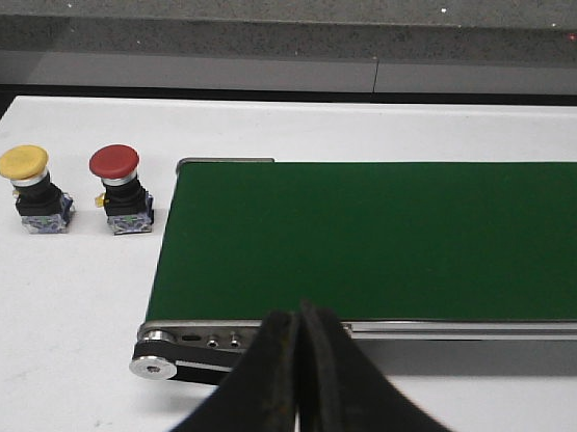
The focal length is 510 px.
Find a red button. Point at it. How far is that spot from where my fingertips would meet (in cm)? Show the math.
Where the fingertips would meet: pixel (294, 373), depth ≈ 11.6 cm
Red button: pixel (113, 161), depth ≈ 41.0 cm
Forward = object depth - fingertip depth = 41.0 - 11.6 = 29.4 cm
Right of the fingertips ≈ -14.5 cm
Down from the fingertips ≈ -8.6 cm
Distance = sqrt(forward^2 + right^2 + down^2) = sqrt(29.4^2 + (-14.5)^2 + (-8.6)^2) = 33.9 cm
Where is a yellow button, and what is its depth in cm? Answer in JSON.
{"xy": [21, 163], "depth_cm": 40.6}
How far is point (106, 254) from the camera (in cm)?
44.2
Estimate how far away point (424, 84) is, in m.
0.581
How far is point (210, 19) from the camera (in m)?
0.526
